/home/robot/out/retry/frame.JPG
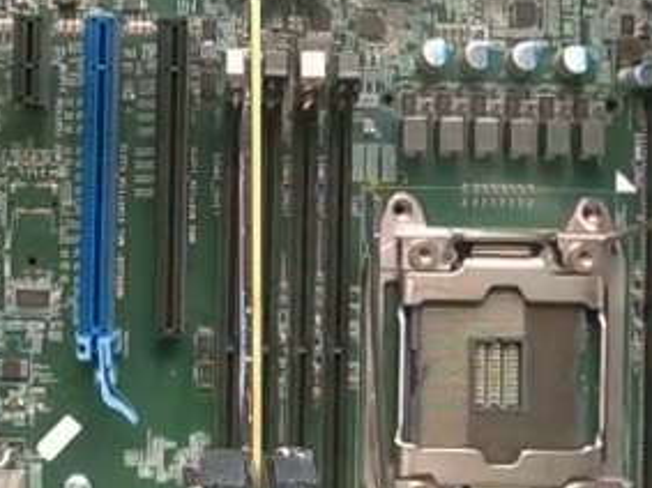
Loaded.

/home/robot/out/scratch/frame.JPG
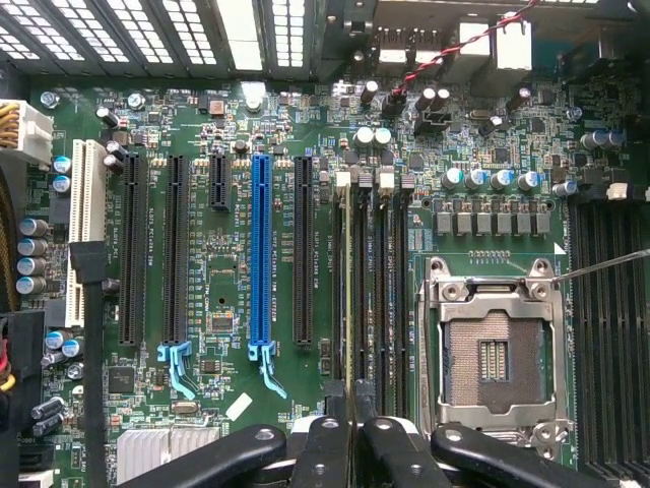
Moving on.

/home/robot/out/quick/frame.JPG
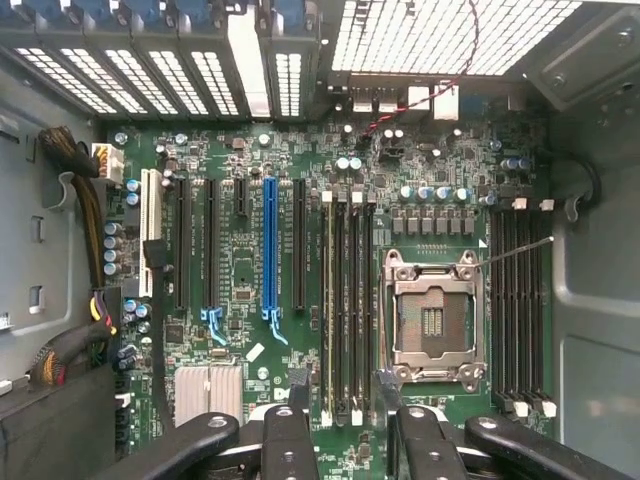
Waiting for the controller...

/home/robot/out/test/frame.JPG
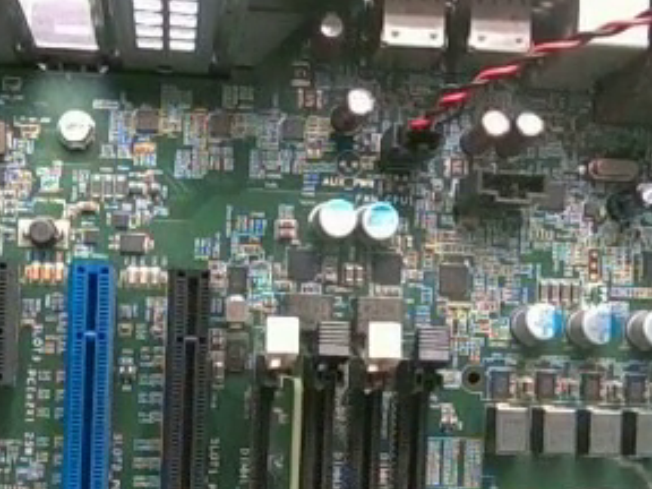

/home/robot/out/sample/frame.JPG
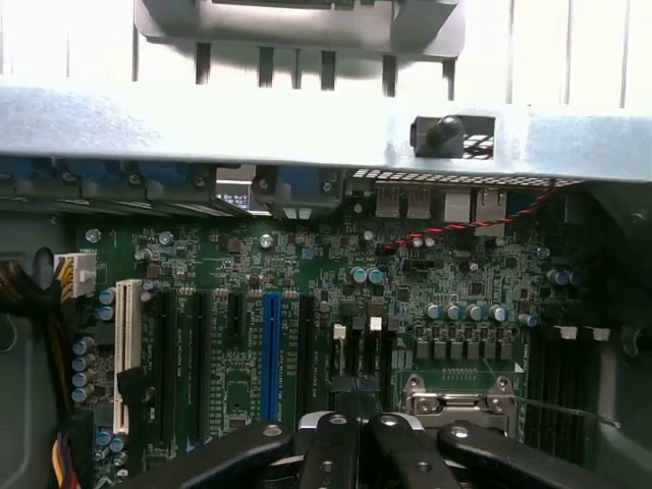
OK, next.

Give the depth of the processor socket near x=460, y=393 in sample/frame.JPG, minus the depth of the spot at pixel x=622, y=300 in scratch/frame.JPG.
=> 1.5 inches
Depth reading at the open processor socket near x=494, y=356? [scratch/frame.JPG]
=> About 7.9 inches
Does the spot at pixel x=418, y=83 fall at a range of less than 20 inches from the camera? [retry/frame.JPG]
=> Yes
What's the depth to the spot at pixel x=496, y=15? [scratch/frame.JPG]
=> About 7.2 inches
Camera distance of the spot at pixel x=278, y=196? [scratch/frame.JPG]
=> About 7.9 inches
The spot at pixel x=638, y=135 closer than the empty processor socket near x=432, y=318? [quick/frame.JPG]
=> Yes
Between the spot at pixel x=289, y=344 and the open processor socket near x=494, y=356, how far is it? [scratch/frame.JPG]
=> About 4.0 inches
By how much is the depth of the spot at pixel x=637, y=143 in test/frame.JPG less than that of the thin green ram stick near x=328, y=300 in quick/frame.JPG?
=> 2.4 inches
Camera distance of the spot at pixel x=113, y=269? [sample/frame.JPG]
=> About 9.2 inches
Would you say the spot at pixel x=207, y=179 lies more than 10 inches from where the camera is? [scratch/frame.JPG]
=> No
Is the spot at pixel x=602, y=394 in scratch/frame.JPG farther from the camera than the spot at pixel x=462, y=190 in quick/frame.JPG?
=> No
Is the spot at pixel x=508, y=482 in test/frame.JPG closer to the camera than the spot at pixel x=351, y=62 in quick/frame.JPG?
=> Yes
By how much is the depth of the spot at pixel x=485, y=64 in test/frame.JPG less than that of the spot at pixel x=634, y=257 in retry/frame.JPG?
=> 3.2 inches
